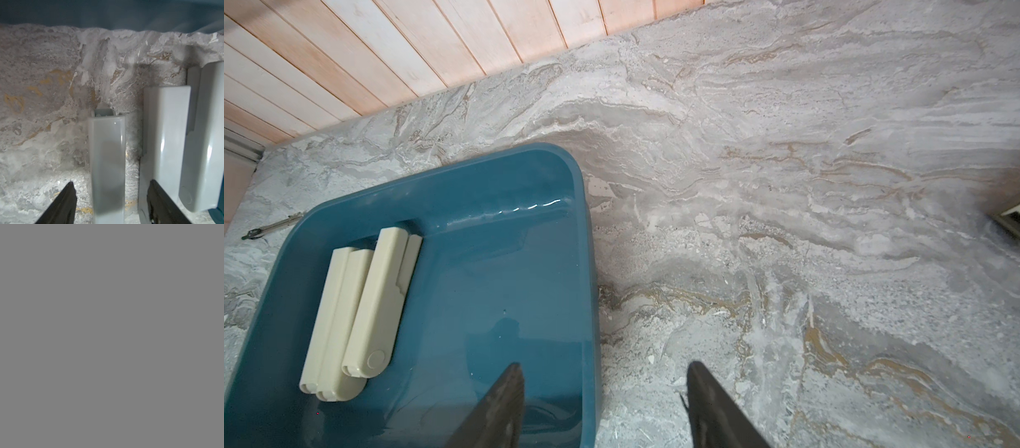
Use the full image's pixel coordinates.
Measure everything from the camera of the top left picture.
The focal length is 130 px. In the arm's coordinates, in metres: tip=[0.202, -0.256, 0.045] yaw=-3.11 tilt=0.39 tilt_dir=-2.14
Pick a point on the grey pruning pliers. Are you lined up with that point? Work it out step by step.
Grey pruning pliers: pixel (165, 135)
Spot straight below the gripper: (112, 184)
Error right in the image: about 0.042 m
Error up in the image: about 0.034 m
Image right, in the arm's axes = (cos(yaw), sin(yaw)) = (cos(-3.11), sin(-3.11)) = (-1.000, -0.032)
Image up, in the arm's axes = (-sin(yaw), cos(yaw)) = (0.032, -1.000)
Move = error right * image right + error up * image up = 0.042 * (-1.000, -0.032) + 0.034 * (0.032, -1.000) = (-0.041, -0.035) m
New position = tip + move = (0.202, -0.256) + (-0.041, -0.035) = (0.161, -0.291) m
Length of the move = sqrt((-0.041)^2 + (-0.035)^2) = 0.054 m
Lined up (within 0.02 m)? 0.054 >= 0.02, so no
